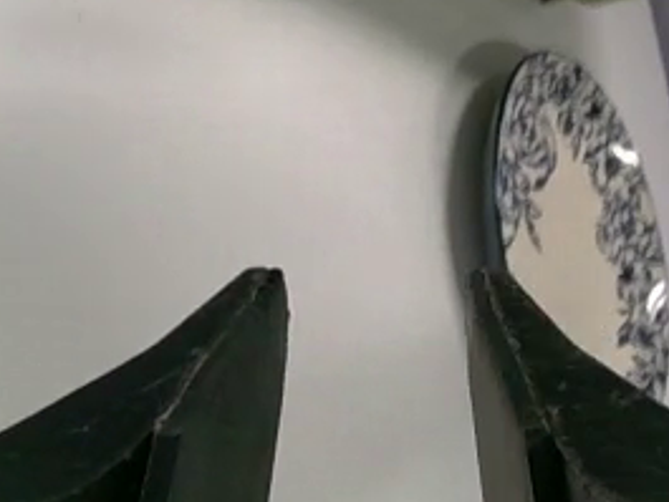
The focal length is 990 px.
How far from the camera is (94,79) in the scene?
29.3cm

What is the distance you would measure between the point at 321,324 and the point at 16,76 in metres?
0.140

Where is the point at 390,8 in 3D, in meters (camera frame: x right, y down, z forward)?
(0.025, -0.109, 0.435)

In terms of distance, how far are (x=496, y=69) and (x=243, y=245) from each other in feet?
0.762

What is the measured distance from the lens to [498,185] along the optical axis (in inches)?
18.00

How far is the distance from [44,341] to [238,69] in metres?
0.126

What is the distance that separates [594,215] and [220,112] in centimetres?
30.1

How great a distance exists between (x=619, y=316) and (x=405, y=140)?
21.4 cm

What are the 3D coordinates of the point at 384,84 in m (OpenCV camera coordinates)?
(0.022, -0.072, 0.422)

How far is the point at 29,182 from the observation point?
0.883ft

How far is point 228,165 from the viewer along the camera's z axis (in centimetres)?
33.4

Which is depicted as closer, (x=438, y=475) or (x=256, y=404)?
(x=256, y=404)

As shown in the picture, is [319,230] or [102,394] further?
[319,230]

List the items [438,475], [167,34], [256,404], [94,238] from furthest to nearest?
[438,475] > [167,34] > [94,238] > [256,404]

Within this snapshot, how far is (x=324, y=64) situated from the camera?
38.8 centimetres

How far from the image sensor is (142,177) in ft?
0.990

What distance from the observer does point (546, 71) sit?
52.2 cm

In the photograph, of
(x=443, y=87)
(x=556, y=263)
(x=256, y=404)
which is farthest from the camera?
(x=556, y=263)

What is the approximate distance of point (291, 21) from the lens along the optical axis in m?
0.376

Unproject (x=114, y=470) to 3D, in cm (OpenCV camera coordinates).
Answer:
(-1.6, 1.6, 7.7)

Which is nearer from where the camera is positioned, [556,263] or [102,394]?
[102,394]

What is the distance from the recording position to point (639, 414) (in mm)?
87

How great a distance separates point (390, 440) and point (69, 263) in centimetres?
15.6
